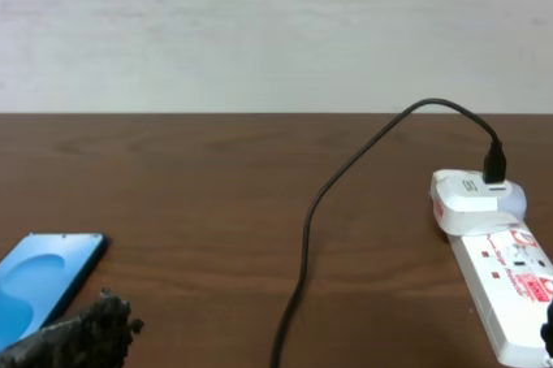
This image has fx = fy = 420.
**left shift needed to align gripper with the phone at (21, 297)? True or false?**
True.

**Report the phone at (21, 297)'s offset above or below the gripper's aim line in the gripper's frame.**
Down 0.134 m.

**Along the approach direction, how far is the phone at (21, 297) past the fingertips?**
0.168 m.

